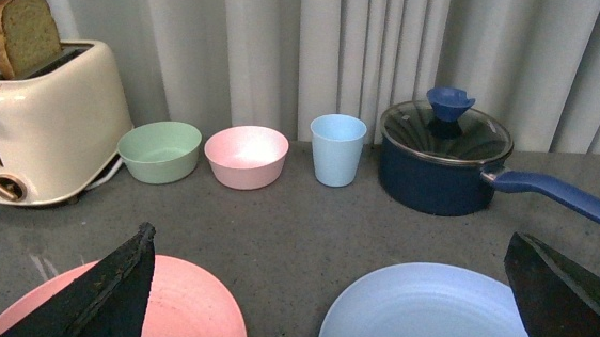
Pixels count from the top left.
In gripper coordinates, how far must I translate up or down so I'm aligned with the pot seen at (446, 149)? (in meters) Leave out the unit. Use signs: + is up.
-0.186

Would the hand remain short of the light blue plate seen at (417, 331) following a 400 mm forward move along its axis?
no

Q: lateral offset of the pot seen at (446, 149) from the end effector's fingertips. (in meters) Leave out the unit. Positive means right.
0.177

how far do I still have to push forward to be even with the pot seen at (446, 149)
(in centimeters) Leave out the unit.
36.7

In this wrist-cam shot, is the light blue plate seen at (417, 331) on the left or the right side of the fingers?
right

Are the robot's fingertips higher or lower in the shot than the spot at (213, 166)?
lower

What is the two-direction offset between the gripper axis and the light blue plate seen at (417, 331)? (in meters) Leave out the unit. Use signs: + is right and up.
0.107, -0.270

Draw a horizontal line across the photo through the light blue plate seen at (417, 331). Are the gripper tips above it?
yes

